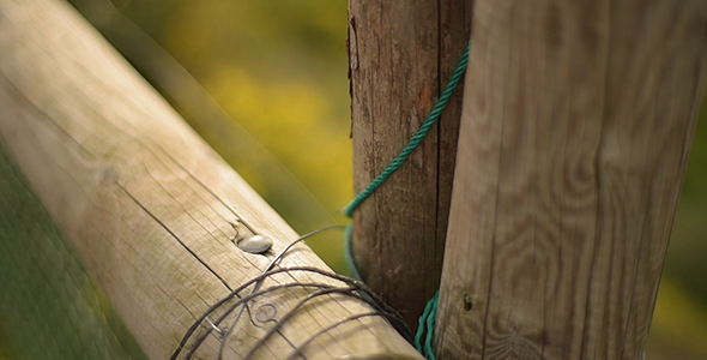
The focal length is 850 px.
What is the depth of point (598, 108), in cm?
32.5
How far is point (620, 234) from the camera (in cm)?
35.1
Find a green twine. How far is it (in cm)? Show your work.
Location: (414, 138)
Edges: (351, 216), (467, 46)
Size in pixels = √((467 − 351)² + (216 − 46)²) = 206 px
Real size ≈ 10.5 cm
Depth = focal length × real size / size in pixels = 850 × 10.5 / 206 = 43.3 cm
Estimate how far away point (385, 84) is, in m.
0.435
